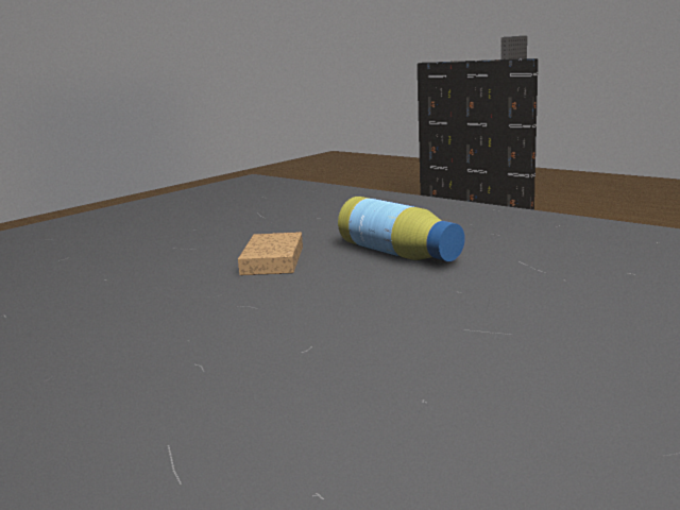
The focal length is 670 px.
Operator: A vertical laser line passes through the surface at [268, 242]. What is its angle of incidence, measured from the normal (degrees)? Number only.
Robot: 0
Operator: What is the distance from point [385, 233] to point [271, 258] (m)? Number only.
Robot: 0.09
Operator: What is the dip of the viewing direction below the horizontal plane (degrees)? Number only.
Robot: 17
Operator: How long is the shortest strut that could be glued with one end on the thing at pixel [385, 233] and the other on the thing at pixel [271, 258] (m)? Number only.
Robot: 0.03
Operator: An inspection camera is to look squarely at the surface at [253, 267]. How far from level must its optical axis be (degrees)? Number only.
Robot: 0
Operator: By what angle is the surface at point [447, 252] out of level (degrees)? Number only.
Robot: 89
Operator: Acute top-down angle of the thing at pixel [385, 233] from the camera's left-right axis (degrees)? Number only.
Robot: 50
